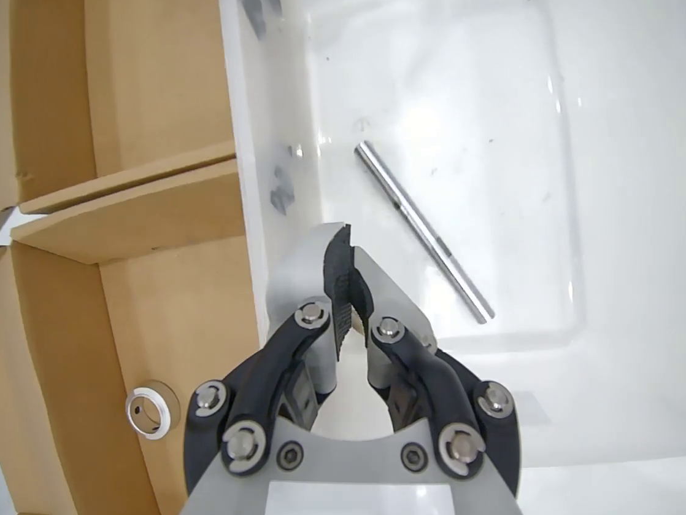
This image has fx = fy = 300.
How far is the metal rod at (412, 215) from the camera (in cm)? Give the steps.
Actual size ≈ 15.7 cm
Edge pixels: (360, 143), (488, 320)
Apparent size = √((488 - 360)² + (320 - 143)²) = 218 px
Distance from the camera = focal length × actual size / apparent size = 300 × 15.7 / 218 = 21.6 cm
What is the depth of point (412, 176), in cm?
21.2
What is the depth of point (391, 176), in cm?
21.4
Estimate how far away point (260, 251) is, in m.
0.138
